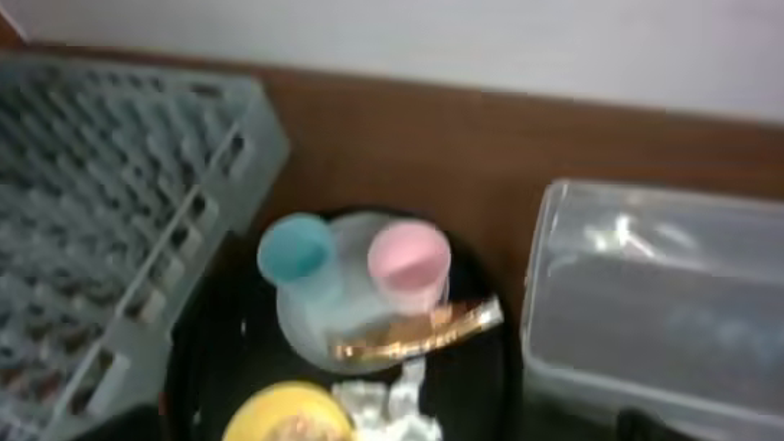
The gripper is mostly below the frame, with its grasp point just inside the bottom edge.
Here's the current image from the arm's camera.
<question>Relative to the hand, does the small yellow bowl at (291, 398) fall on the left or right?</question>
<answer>Left, that's it.</answer>
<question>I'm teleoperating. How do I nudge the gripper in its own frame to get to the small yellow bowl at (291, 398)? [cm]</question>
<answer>It's 8.9 centimeters left, 22.9 centimeters down and 27.0 centimeters forward in the gripper's frame.</answer>
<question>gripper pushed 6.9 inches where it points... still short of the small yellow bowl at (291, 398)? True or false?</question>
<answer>True</answer>
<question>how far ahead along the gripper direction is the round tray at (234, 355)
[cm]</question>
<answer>About 34.4 centimeters along the axis.</answer>
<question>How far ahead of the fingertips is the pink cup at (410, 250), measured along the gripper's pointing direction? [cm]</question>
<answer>35.2 centimeters along the approach axis.</answer>
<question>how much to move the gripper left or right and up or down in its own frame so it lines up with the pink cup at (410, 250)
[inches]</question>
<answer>The alignment correction needed for the pink cup at (410, 250) in the gripper's frame is 0.9 inches right and 4.4 inches down.</answer>
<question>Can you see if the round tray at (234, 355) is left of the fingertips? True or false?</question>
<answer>True</answer>
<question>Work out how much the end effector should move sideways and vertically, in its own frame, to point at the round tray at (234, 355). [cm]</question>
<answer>The in-plane displacement from the gripper axis to the round tray at (234, 355) amounts to 16.6 centimeters left and 23.4 centimeters down.</answer>
